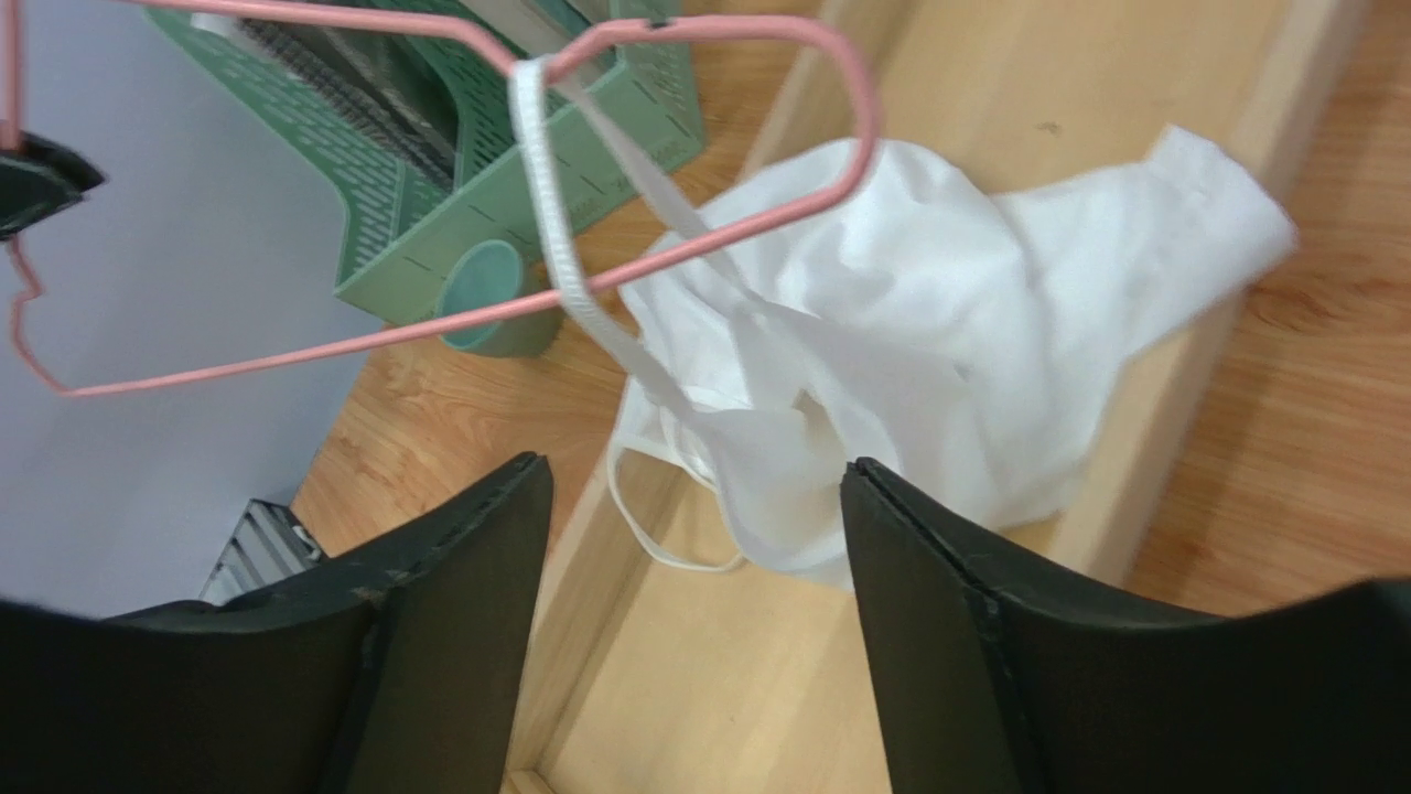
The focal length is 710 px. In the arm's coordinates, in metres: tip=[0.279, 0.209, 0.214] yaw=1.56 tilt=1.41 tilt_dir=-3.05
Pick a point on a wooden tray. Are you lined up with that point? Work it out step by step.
Wooden tray: at (698, 693)
Going straight down, the gripper lands at: (973, 622)
Error right in the picture ≈ -0.139 m
Error up in the picture ≈ -0.017 m
Picture right, in the arm's axes = (cos(yaw), sin(yaw)) = (cos(1.56), sin(1.56)) = (0.011, 1.000)
Picture up, in the arm's axes = (-sin(yaw), cos(yaw)) = (-1.000, 0.011)
Move = error right * picture right + error up * picture up = -0.139 * (0.011, 1.000) + (-0.017) * (-1.000, 0.011) = (0.015, -0.139) m
New position = tip + move = (0.279, 0.209) + (0.015, -0.139) = (0.294, 0.070) m
Length of the move = sqrt(0.015^2 + (-0.139)^2) = 0.140 m
Lined up (within 0.02 m)? 0.140 >= 0.02, so no
